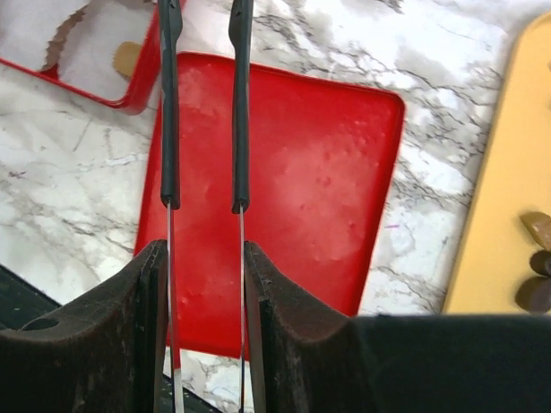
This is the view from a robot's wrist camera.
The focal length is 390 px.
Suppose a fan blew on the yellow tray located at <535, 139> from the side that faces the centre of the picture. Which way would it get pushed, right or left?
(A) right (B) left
A
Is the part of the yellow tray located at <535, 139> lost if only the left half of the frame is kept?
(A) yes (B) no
A
